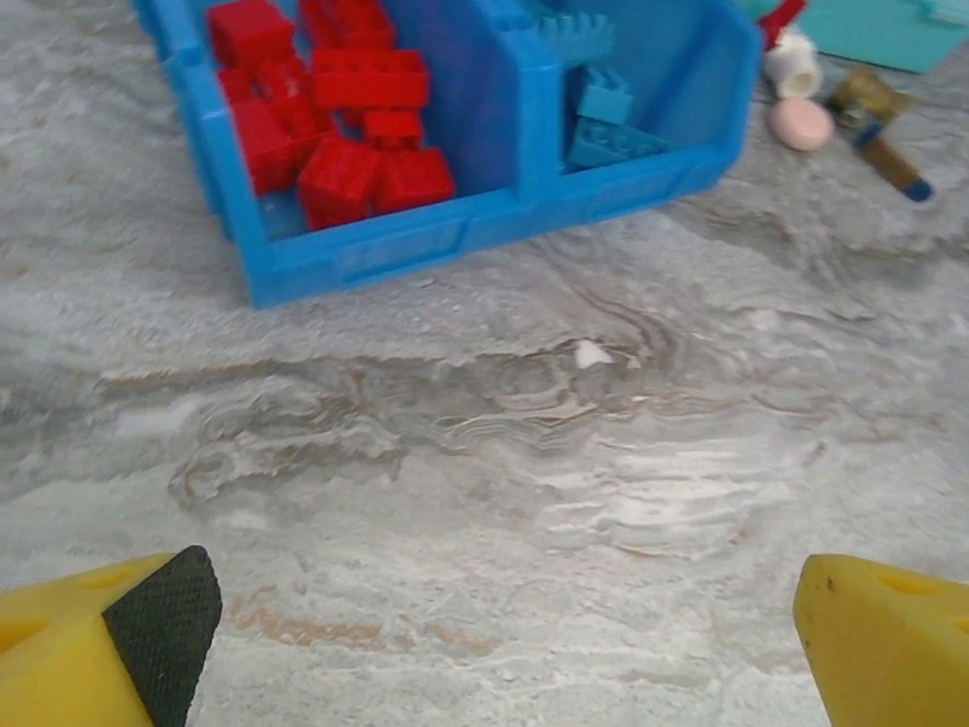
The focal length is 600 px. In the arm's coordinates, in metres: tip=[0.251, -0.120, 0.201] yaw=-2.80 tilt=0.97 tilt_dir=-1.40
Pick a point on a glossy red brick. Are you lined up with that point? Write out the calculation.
Glossy red brick: pixel (250, 31)
Spot straight below the gripper: (399, 651)
Error right in the picture ~ -0.116 m
Error up in the picture ~ 0.327 m
Picture right, in the arm's axes = (cos(yaw), sin(yaw)) = (cos(-2.80), sin(-2.80)) = (-0.942, -0.335)
Picture up, in the arm's axes = (-sin(yaw), cos(yaw)) = (0.335, -0.942)
Move = error right * picture right + error up * picture up = -0.116 * (-0.942, -0.335) + 0.327 * (0.335, -0.942) = (0.219, -0.269) m
Target = tip + move = (0.251, -0.120) + (0.219, -0.269) = (0.470, -0.389) m
Length of the move = sqrt(0.219**2 + (-0.269)**2) = 0.347 m
Lined up (within 0.02 m)? 0.347 >= 0.02, so no
